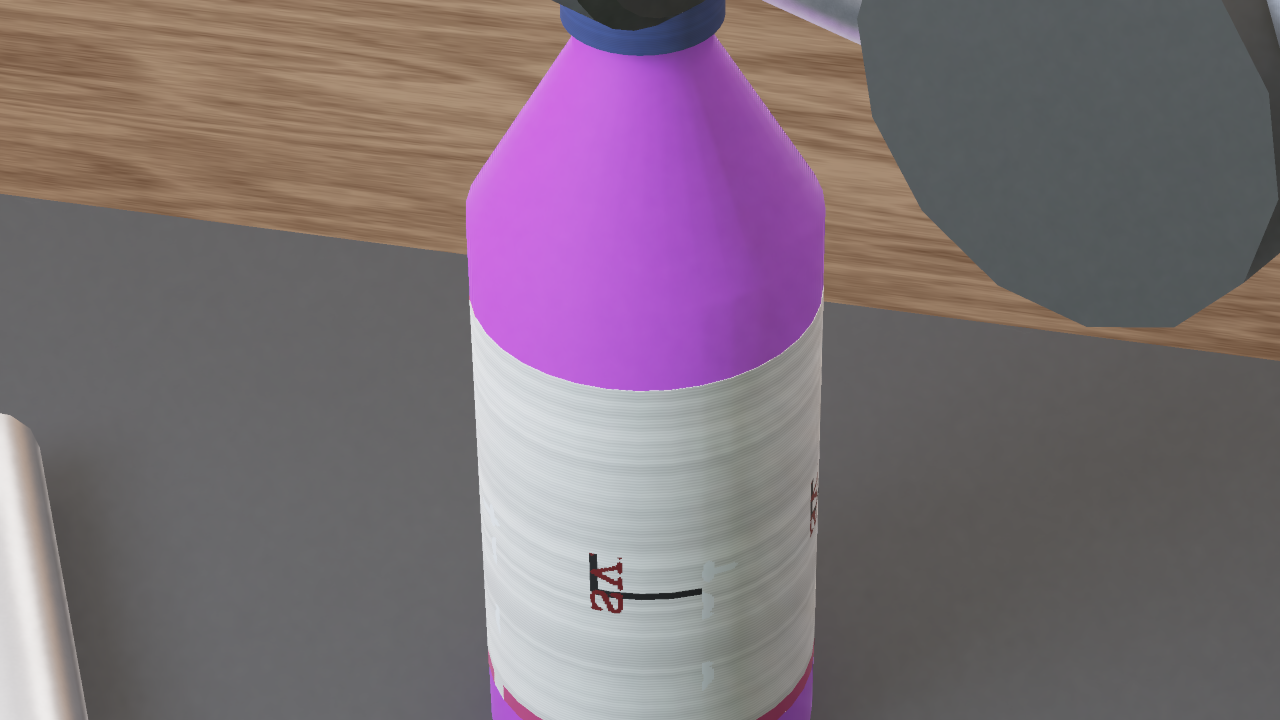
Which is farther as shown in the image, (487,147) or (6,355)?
(487,147)

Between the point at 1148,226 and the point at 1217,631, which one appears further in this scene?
the point at 1217,631

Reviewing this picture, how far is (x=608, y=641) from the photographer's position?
2.110ft

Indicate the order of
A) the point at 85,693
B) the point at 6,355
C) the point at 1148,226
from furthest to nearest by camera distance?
the point at 6,355 → the point at 85,693 → the point at 1148,226

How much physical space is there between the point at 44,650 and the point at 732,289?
0.175 meters

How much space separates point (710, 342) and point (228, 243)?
0.263 m

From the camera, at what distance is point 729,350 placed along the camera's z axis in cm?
60.4

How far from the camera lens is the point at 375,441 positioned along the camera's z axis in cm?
76.9

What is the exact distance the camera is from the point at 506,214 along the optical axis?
0.605m

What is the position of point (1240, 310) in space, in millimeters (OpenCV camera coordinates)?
(211, -17, 1156)

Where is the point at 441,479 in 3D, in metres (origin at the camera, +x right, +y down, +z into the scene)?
(-0.046, 0.027, 0.757)

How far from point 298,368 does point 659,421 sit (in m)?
0.202

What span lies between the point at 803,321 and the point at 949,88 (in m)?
0.228

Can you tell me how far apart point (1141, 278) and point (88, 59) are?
0.873 metres

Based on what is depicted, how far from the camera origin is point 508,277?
0.603 m

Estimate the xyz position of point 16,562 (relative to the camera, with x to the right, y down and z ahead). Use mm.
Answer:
(-132, 43, 696)

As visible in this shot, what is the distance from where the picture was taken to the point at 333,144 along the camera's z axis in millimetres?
1207

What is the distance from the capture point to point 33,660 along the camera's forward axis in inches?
26.43

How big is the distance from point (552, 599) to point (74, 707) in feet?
0.339

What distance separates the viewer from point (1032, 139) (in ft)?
1.263

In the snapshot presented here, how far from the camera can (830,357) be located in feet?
2.601

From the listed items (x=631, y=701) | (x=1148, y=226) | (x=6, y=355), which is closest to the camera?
(x=1148, y=226)
